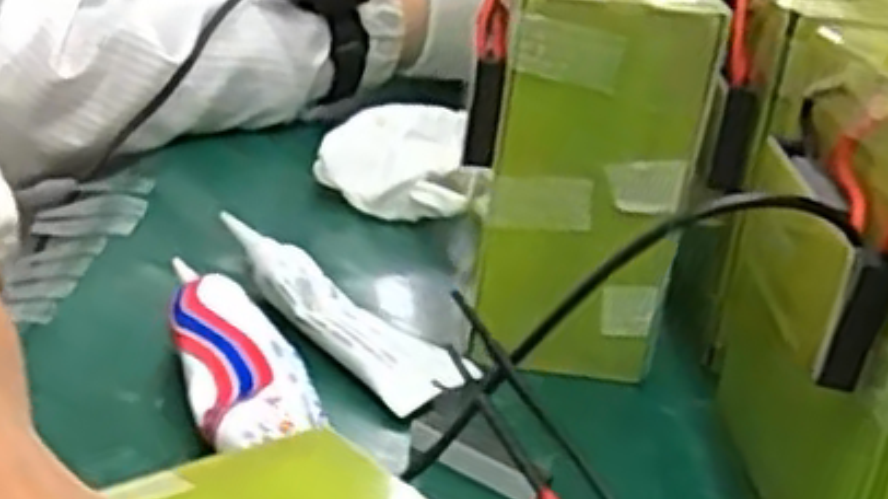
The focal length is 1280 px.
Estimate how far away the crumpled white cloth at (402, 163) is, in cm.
67.0
